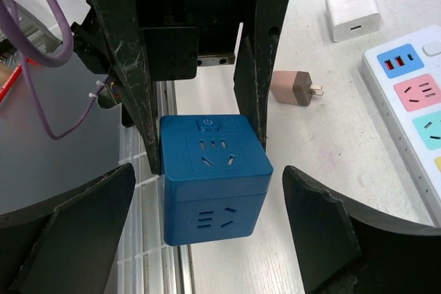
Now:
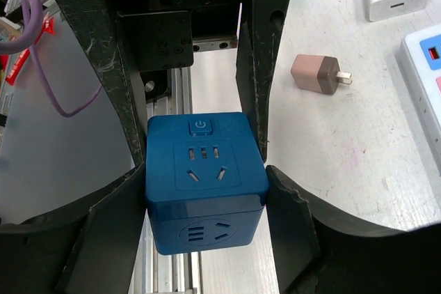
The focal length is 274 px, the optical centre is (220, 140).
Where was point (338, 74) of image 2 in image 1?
[311, 87]
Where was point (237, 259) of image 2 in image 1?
[229, 267]
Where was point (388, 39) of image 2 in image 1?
[351, 56]
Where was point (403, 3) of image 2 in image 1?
[360, 26]
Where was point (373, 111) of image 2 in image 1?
[344, 117]
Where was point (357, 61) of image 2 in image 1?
[327, 76]
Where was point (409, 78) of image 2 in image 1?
[372, 87]
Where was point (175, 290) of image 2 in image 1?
out of view
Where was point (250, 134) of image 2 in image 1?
moved
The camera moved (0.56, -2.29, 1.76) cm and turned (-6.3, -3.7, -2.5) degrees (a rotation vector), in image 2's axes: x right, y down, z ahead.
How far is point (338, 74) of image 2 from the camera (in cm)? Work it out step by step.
Match in image 1: (311, 87)
Lens distortion: small
With the camera's turn undone = (311, 87) rotated by (6.3, 3.7, 2.5) degrees = (337, 58)
Shift in y = 58 - 74 = -16 px
Pixels from centre = 58 - 140 = -82 px
Depth = (focal length × move down - pixels from centre × move ahead) / shift = (274 × (-2.29) - (-82) × 1.76) / (-16) = (-627.46 - (-144.32)) / (-16) = -483.14 / (-16) = 30.2 cm
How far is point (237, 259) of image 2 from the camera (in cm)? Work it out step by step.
Match in image 1: (229, 267)
Lens distortion: small
With the camera's turn undone = (229, 267) rotated by (6.3, 3.7, 2.5) degrees = (241, 233)
Shift in y = 233 - 259 = -26 px
Pixels from centre = 233 - 140 = 93 px
Depth = (focal length × move down - pixels from centre × move ahead) / shift = (274 × (-2.29) - 93 × 1.76) / (-26) = (-627.46 - 163.68) / (-26) = -791.14 / (-26) = 30.4 cm
